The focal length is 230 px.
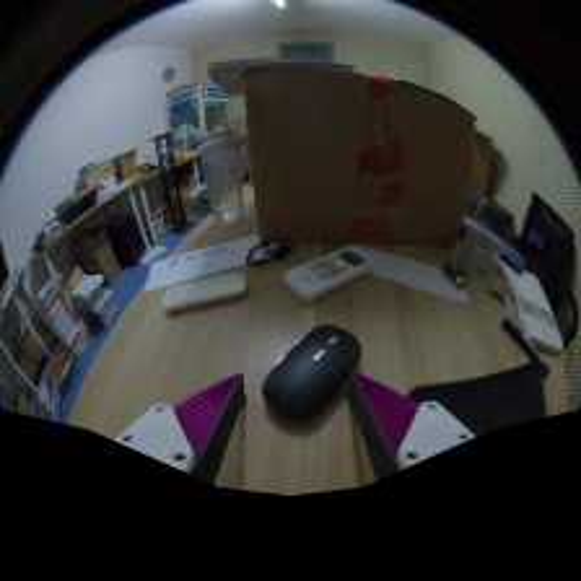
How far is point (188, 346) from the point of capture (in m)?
0.231

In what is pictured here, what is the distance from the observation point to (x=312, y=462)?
13.8cm

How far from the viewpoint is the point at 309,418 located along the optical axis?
169 mm

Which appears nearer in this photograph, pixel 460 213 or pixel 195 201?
pixel 460 213

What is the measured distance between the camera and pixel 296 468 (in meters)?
0.135

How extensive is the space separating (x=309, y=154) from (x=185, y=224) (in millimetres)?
2405

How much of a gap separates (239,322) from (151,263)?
197.7 centimetres

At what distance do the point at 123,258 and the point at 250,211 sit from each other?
191.6cm

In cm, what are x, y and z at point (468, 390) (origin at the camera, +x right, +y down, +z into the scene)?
(17.8, 10.1, 15.5)

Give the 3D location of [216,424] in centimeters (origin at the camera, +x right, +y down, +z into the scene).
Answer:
(-3.7, 6.6, 9.3)

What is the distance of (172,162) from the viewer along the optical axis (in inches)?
77.37

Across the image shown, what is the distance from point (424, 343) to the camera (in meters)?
0.219

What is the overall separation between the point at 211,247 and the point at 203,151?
0.197m

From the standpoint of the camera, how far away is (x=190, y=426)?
86 mm

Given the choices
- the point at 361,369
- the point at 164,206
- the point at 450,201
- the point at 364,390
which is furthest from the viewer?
the point at 164,206

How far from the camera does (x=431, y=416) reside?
0.080m

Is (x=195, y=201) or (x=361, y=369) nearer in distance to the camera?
(x=361, y=369)

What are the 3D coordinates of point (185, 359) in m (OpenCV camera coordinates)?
(-0.113, 0.074, 0.218)

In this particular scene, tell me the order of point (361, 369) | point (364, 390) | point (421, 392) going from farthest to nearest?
1. point (361, 369)
2. point (421, 392)
3. point (364, 390)

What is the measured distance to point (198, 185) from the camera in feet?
8.652

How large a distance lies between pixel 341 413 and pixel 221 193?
43.9cm

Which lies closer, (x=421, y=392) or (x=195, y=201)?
(x=421, y=392)

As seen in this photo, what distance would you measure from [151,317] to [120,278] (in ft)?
6.302
